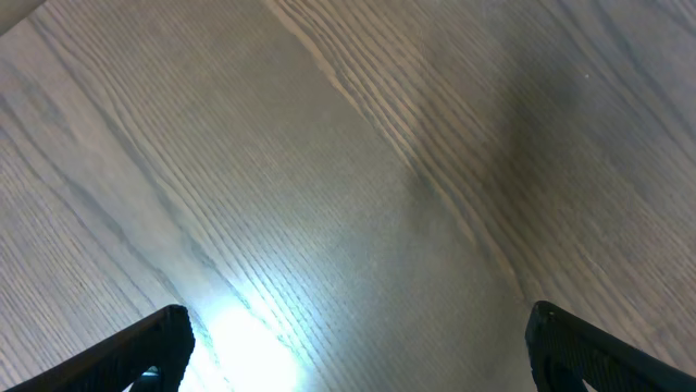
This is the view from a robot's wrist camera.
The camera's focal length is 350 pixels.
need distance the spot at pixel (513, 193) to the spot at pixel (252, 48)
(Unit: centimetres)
27.9 cm

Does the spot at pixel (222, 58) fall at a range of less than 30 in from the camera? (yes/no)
yes

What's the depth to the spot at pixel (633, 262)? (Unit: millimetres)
310 mm

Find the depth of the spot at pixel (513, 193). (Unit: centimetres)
31.9 cm

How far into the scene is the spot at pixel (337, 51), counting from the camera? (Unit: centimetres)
33.5 cm

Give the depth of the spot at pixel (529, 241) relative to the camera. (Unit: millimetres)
314 mm

